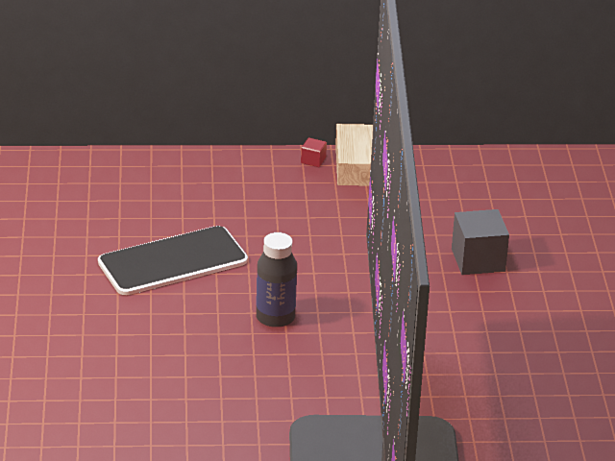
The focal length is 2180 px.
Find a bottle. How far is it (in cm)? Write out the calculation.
Location: (277, 281)
Edge pixels: (275, 327), (278, 232)
Size in the image = sqrt((278 - 275)**2 + (327 - 232)**2) = 95 px
Actual size ~ 10.7 cm
Distance from the camera = focal length * actual size / size in the image = 2180 * 10.7 / 95 = 245.5 cm
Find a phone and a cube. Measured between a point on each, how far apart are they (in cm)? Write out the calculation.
Phone: at (172, 260), depth ~ 245.4 cm
Cube: at (313, 152), depth ~ 262.4 cm
Gap in the image plane ~ 20.5 cm
Depth gap = 262.4 - 245.4 = 17.0 cm
Distance = sqrt(gap in the image plane**2 + depth gap**2) = sqrt(20.5**2 + 17.0**2) = 26.6 cm
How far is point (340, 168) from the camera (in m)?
2.59
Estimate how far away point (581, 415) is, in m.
2.27
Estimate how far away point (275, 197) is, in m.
2.58
